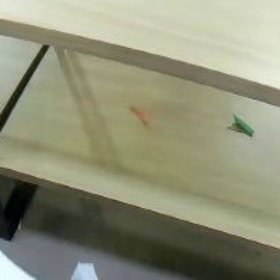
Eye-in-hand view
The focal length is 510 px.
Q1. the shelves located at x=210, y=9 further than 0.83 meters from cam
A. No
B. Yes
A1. A

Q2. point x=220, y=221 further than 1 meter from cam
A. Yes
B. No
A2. B

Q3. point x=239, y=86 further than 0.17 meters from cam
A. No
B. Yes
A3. B

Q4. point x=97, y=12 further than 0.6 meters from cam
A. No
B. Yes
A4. A

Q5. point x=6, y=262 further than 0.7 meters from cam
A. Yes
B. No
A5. B

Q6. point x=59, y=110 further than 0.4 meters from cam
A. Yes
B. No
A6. A

